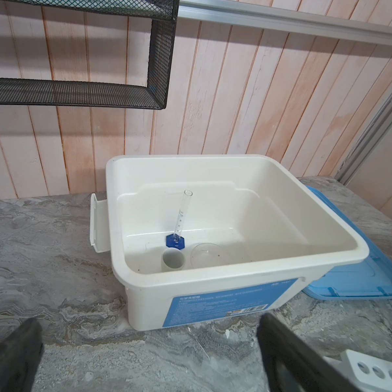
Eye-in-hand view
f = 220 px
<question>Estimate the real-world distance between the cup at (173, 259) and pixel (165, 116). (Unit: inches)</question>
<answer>12.1 inches.</answer>
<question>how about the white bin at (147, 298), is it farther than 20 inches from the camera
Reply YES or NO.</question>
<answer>NO.</answer>
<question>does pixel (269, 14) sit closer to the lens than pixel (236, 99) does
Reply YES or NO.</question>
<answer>YES.</answer>
